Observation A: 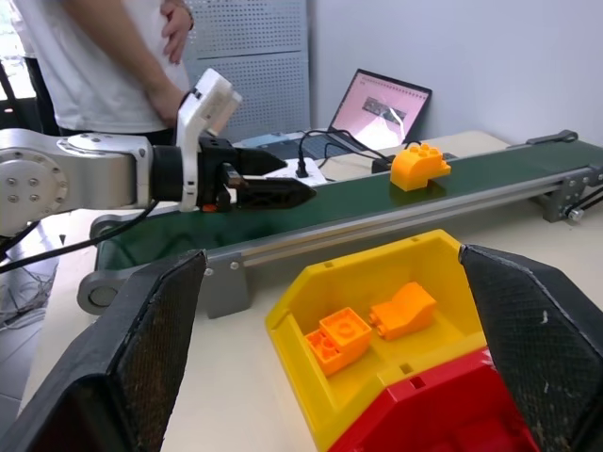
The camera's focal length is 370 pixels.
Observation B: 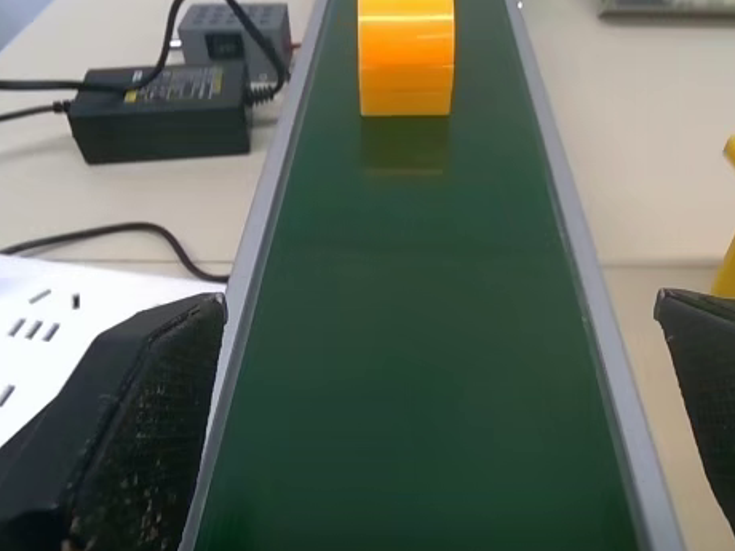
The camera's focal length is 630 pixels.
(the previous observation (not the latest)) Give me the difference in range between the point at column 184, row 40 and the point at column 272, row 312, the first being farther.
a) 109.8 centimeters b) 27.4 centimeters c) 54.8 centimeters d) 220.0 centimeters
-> c) 54.8 centimeters
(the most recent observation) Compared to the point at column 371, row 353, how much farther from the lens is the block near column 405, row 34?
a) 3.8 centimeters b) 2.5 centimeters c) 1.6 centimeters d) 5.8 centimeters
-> d) 5.8 centimeters
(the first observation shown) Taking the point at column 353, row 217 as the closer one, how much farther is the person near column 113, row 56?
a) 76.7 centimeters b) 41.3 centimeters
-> b) 41.3 centimeters
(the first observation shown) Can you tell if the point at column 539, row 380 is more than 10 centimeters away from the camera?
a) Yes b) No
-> b) No
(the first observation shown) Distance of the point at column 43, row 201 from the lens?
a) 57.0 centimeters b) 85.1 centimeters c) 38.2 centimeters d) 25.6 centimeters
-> d) 25.6 centimeters
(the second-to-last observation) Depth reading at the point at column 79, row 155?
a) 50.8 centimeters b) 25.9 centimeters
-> b) 25.9 centimeters
